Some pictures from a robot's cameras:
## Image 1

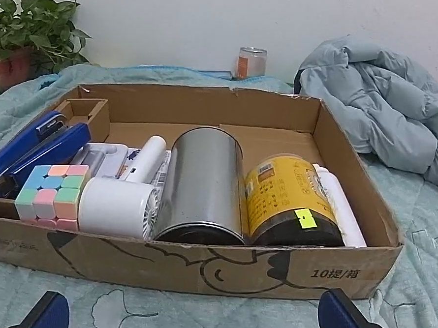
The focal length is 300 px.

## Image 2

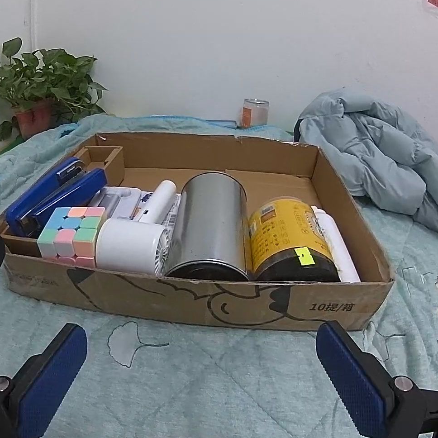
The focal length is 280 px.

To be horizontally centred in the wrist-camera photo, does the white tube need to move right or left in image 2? Right
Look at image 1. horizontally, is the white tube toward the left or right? Left
